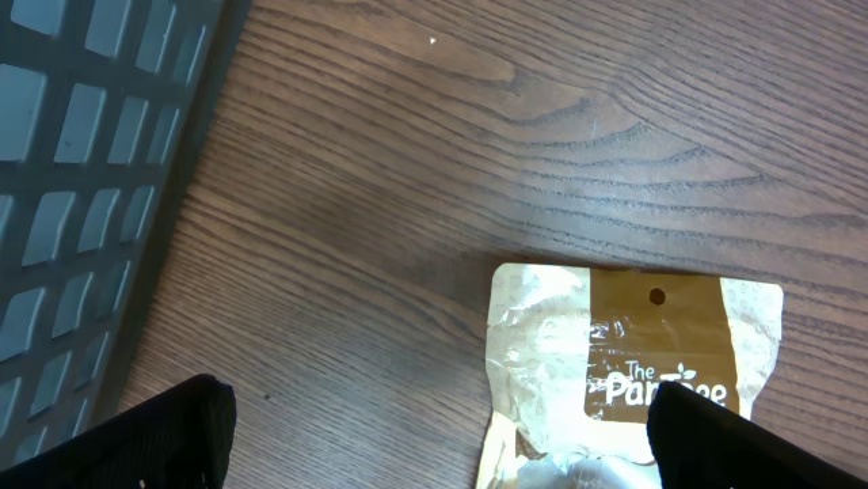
- Advance the TCP 4 cm along its approach direction: would it remain short of the brown snack bag seen at x=601, y=333? True or false?
- True.
- Horizontally speaking, is the brown snack bag seen at x=601, y=333 right of the tool tip? True or false?
- True.
